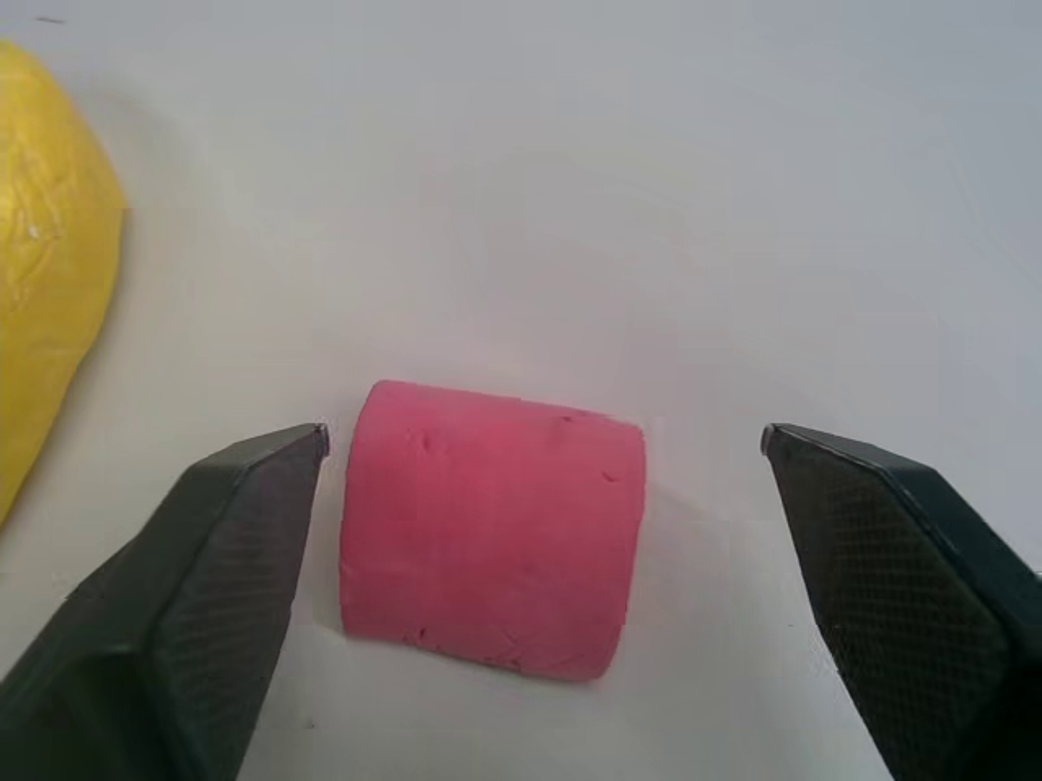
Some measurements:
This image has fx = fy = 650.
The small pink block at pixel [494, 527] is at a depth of 9 cm.
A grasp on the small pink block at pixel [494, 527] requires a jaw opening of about 4 cm.
